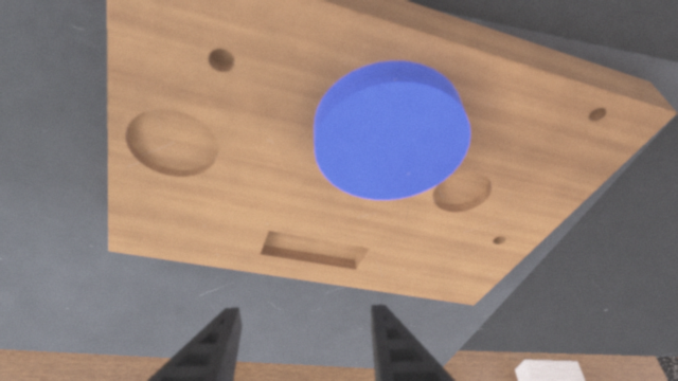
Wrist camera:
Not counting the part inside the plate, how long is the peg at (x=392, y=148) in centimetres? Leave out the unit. 1
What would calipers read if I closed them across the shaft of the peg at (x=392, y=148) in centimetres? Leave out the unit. 5
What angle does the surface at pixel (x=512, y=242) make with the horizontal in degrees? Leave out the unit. 0
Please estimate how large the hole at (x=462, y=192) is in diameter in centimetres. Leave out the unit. 2
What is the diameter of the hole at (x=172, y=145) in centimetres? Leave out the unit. 3
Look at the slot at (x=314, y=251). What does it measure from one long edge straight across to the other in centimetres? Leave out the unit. 2
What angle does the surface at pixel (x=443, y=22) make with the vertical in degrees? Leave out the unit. 0
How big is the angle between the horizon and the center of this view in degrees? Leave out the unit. 43
